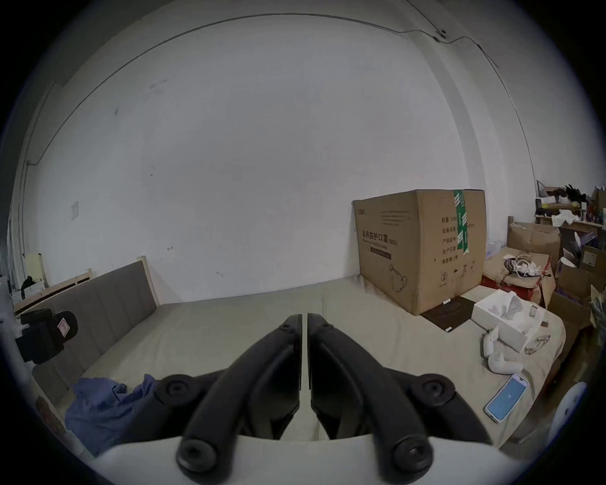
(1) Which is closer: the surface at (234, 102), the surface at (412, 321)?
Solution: the surface at (412, 321)
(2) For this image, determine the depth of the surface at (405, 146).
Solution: 1.086 m
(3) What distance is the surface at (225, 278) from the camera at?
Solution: 1.076 m
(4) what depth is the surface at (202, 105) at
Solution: 0.885 m
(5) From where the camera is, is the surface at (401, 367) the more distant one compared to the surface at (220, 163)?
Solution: nope
